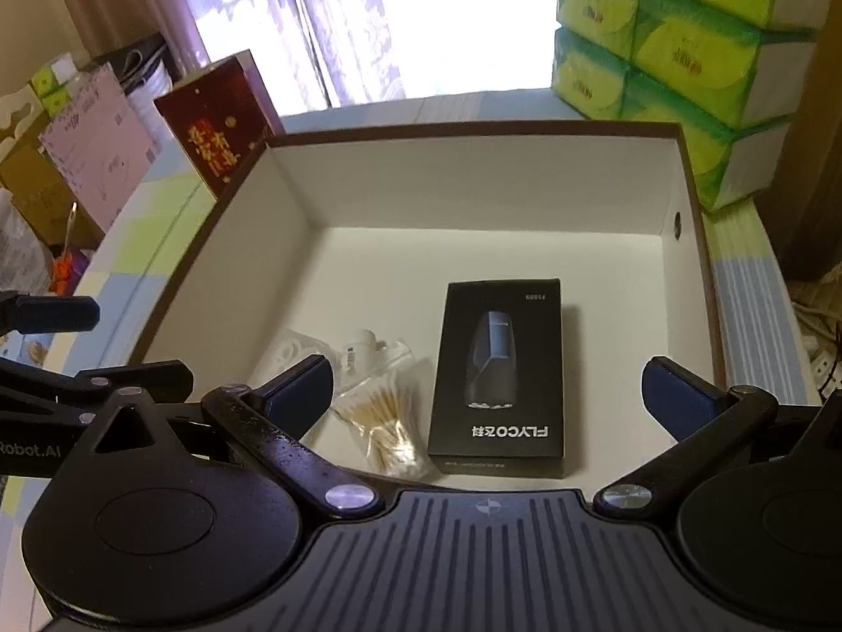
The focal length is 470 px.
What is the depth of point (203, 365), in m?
0.30
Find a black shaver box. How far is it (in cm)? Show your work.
Pixel: (497, 399)
Edge pixels: (436, 378), (562, 378)
Size in the image = 562 - 436 = 126 px
True size ≈ 7.8 cm
Depth = focal length · true size / size in the image = 470 · 7.8 / 126 = 29.1 cm
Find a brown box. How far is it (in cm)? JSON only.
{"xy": [220, 112], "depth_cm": 41.3}
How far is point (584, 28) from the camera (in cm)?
44.9
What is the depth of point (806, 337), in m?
0.58
